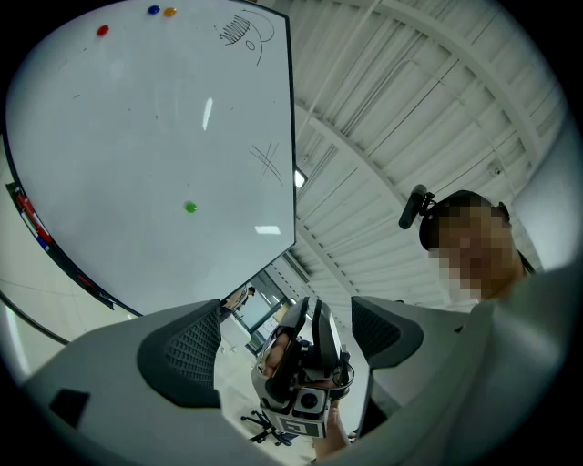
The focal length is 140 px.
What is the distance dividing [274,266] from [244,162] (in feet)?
14.147

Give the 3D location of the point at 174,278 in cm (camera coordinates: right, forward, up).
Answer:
(-42.4, 39.6, -16.5)

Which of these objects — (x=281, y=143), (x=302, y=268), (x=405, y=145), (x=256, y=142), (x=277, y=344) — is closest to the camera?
(x=277, y=344)

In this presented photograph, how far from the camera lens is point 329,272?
2716 millimetres

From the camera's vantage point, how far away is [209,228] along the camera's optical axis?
0.441m

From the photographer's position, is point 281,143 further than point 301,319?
Yes

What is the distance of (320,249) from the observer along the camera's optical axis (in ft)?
8.988

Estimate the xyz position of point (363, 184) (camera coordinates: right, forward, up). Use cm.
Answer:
(87.9, 150.3, 59.0)

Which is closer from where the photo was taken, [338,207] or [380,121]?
[380,121]

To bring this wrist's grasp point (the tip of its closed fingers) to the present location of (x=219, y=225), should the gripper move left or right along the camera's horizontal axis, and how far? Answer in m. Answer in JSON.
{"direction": "left", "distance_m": 0.268}

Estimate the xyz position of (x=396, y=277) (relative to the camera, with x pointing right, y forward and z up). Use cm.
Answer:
(163.3, 177.3, -69.0)

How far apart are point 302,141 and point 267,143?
5.441ft

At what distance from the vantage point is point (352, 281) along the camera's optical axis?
2.591 metres

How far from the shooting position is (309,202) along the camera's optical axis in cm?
234.6

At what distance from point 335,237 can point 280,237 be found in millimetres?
1756

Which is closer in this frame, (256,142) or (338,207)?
(256,142)

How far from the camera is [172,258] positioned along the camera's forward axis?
0.370m

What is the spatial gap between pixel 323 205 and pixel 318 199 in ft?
0.413

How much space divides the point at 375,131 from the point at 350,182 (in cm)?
67.3

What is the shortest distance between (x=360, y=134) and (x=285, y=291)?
4683 millimetres

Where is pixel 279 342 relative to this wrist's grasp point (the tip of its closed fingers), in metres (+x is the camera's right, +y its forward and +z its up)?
(-0.022, 0.020, -0.071)

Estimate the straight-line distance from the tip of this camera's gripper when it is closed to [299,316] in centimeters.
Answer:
5.5

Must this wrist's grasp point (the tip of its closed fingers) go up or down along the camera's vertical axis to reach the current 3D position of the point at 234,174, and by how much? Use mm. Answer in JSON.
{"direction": "up", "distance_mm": 250}

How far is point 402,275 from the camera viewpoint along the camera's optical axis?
1687mm

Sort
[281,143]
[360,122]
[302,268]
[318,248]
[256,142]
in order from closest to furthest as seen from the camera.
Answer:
[256,142] < [281,143] < [360,122] < [318,248] < [302,268]

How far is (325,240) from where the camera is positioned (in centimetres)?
256.7

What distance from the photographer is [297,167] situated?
1587 millimetres
